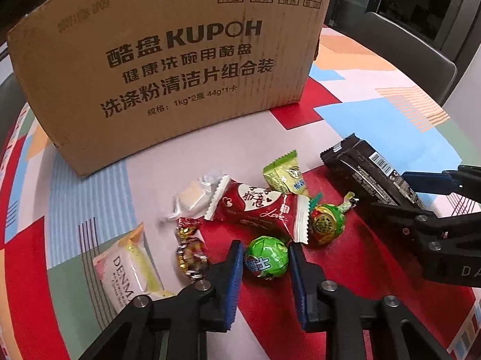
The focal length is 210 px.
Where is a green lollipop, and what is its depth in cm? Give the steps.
Position in the image: (267, 256)
Opposite edges: (261, 277), (273, 237)
Apparent size = √((273 - 261)² + (277 - 237)²) = 42 px
True size ≈ 2.3 cm
Distance from the camera = focal length · true size / apparent size = 210 · 2.3 / 42 = 11.5 cm
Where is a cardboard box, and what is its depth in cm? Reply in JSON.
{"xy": [140, 55], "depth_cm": 8.9}
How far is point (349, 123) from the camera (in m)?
0.207
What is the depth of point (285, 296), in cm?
11.6
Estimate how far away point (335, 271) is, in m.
0.127
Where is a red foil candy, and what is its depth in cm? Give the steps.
Position in the image: (238, 202)
Opposite edges: (213, 196), (307, 219)
Apparent size = √((307 - 213)² + (219 - 196)²) = 97 px
True size ≈ 6.0 cm
Distance from the camera = focal length · true size / apparent size = 210 · 6.0 / 97 = 13.0 cm
